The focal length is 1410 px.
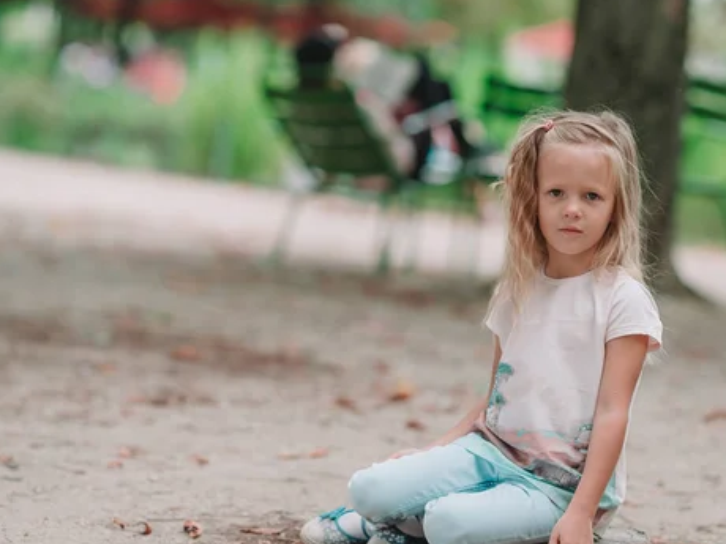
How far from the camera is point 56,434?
13.2 ft

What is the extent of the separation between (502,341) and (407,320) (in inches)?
157

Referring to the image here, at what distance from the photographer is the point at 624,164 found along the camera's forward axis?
109 inches

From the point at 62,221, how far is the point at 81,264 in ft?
7.69

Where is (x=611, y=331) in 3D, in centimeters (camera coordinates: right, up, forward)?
(49, -12, 274)

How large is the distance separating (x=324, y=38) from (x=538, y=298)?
6735mm

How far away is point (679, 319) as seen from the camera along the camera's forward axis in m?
7.40

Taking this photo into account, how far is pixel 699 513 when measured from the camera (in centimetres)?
353

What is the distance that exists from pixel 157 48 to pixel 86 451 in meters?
22.4

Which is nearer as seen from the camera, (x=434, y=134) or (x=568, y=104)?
(x=568, y=104)

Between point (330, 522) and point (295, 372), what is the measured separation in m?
2.37

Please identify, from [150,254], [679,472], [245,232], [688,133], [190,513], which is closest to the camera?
[190,513]

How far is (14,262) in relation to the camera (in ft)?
26.0

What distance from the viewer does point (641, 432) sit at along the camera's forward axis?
456 centimetres

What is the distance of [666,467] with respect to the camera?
4064mm

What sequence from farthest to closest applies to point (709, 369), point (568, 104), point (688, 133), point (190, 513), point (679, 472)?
point (688, 133)
point (568, 104)
point (709, 369)
point (679, 472)
point (190, 513)

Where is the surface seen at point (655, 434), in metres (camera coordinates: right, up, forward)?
(0.95, -0.53, 4.55)

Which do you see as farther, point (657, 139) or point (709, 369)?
point (657, 139)

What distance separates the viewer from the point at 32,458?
371cm

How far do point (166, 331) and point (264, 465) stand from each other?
7.68 ft

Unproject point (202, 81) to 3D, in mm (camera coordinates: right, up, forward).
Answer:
(-2160, 2576, 19078)

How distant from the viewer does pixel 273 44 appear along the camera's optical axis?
22734 millimetres

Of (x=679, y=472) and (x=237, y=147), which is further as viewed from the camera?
(x=237, y=147)
